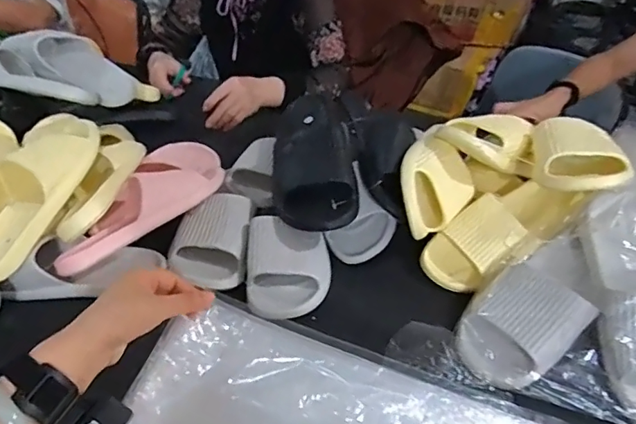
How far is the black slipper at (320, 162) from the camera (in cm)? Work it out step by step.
Edge pixels: (315, 93), (315, 232)
Actual size parallel to the image plane ≈ 19.4 cm
Apparent size = 232 - 93 = 139 px
Focal length ≈ 490 px
Distance from the camera = focal length · actual size / apparent size = 490 · 19.4 / 139 = 68.4 cm
